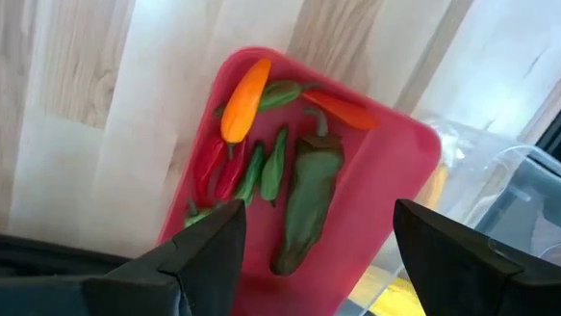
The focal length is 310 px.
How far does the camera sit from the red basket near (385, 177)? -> roughly 199 mm
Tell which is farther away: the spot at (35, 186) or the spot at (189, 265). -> the spot at (35, 186)
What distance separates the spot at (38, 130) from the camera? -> roughly 197 mm
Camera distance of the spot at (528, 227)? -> roughly 256 mm
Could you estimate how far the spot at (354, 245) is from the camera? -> roughly 206 mm
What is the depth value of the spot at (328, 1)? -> roughly 190 mm
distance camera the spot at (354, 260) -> roughly 204 mm
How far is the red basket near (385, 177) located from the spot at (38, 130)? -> roughly 220 mm
